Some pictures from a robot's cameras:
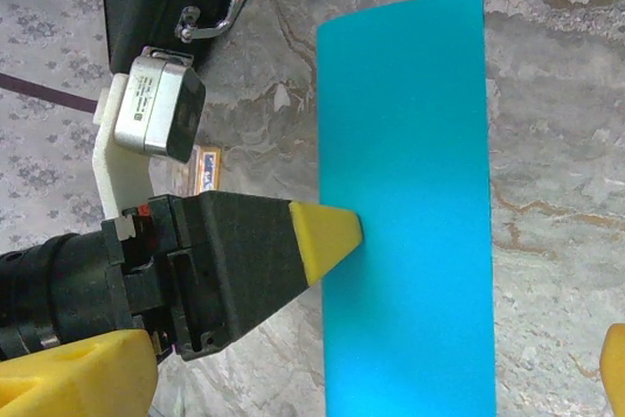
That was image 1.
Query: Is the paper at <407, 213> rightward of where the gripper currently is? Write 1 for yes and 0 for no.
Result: 1
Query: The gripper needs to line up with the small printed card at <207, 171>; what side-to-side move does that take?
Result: 140 millimetres left
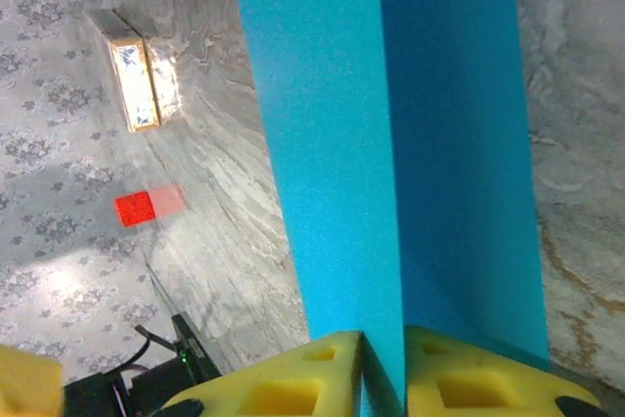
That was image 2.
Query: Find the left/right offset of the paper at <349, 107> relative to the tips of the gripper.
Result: 5 millimetres left
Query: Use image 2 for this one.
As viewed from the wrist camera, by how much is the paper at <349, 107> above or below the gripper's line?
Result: 52 millimetres up
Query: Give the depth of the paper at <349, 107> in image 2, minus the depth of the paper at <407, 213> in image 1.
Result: -137 millimetres
